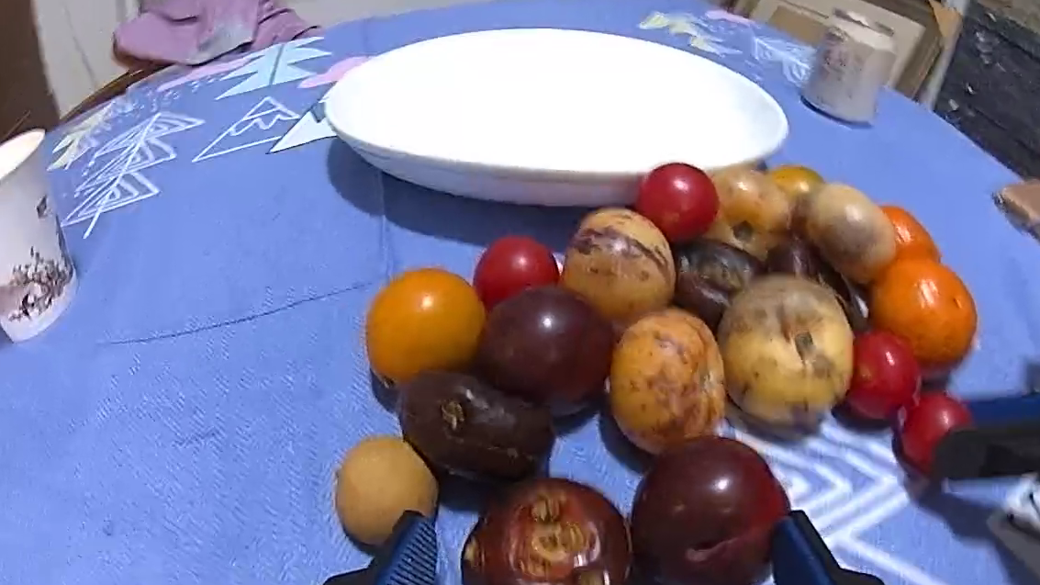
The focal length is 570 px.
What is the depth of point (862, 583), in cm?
8.6
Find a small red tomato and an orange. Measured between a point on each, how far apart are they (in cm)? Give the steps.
Small red tomato: at (679, 196), depth ≈ 18.7 cm
Orange: at (919, 300), depth ≈ 18.1 cm
Gap across the image ≈ 9.5 cm
Depth gap = 18.7 - 18.1 = 0.6 cm
Straight-line distance = √(gap across the image² + depth gap²) = √(9.5² + 0.6²) = 9.5 cm
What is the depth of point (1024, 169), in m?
0.919
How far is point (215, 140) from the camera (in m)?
0.293
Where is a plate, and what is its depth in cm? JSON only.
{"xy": [490, 114], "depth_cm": 30.9}
